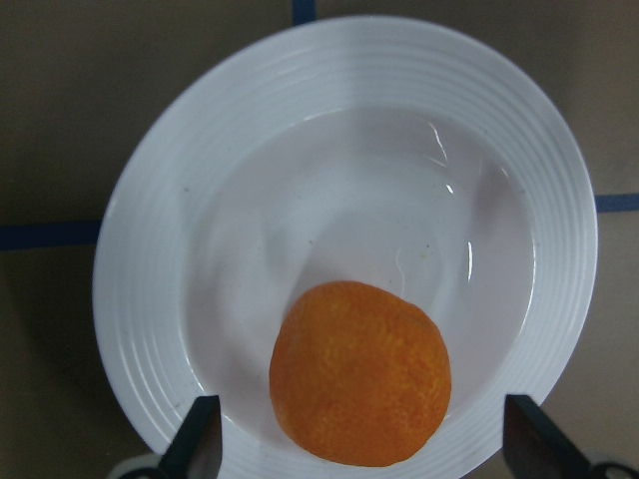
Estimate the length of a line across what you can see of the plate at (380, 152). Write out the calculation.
Physical size ≈ 21.6 cm
Edge pixels: (98, 246), (596, 248)
Size in pixels = √((596 - 98)² + (248 - 246)²) = 498 px
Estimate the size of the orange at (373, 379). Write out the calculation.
Physical size ≈ 7.5 cm
Edge pixels: (274, 351), (448, 401)
Size in pixels = √((448 - 274)² + (401 - 351)²) = 181 px
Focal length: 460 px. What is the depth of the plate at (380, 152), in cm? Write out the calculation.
Depth = focal length · physical size / size in pixels = 460 · 21.6 / 498 = 20.0 cm
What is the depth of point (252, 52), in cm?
15.7
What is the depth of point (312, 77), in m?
0.168
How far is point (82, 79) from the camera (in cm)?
17.8
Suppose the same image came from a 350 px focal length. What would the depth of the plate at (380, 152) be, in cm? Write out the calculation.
Depth = focal length · physical size / size in pixels = 350 · 21.6 / 498 = 15.2 cm
